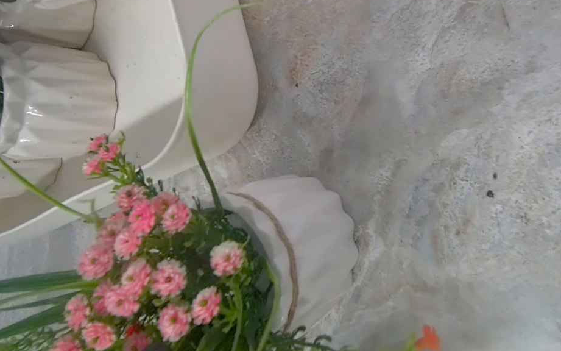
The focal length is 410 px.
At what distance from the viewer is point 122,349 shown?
0.566 feet

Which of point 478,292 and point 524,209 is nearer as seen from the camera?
point 524,209

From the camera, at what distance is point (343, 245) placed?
0.269 meters

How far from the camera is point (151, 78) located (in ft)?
1.295

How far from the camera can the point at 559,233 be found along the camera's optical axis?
207 millimetres

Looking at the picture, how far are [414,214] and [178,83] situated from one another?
22.8 cm

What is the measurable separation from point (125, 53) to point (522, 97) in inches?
13.73

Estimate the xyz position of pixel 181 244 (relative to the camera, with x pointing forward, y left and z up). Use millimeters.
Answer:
(165, 33, -22)

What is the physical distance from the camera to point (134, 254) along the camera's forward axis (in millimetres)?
167

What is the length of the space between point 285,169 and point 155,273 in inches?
6.79

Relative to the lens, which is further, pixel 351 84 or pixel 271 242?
pixel 351 84

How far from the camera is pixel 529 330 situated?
222mm

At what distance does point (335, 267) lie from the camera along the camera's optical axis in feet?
0.850

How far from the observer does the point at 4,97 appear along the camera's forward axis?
1.160 feet

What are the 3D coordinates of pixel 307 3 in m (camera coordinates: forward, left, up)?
(0.296, -0.021, 0.118)

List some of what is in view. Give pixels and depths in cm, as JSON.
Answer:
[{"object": "pink pot", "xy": [315, 234], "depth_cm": 25.0}]

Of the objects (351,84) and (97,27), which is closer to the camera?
(351,84)

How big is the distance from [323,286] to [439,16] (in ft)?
0.560
